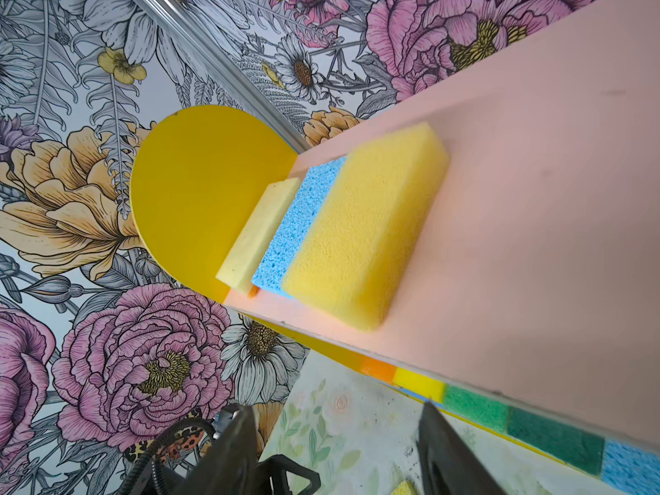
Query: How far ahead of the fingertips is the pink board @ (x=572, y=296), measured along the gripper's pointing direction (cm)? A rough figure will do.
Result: Measured along the approach axis, the fingertips are short of the pink board @ (x=572, y=296) by 2 cm.
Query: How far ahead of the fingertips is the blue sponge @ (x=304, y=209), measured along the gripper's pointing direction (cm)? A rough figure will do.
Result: Measured along the approach axis, the fingertips are short of the blue sponge @ (x=304, y=209) by 17 cm.
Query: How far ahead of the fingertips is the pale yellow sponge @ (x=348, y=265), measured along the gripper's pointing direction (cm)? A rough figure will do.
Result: Measured along the approach axis, the fingertips are short of the pale yellow sponge @ (x=348, y=265) by 7 cm.
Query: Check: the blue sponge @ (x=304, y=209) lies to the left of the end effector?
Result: Yes
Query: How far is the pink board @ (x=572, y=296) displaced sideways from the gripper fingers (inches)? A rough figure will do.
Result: The lateral offset of the pink board @ (x=572, y=296) from the gripper fingertips is 3 in right.
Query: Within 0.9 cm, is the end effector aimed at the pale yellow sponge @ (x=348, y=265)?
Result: No
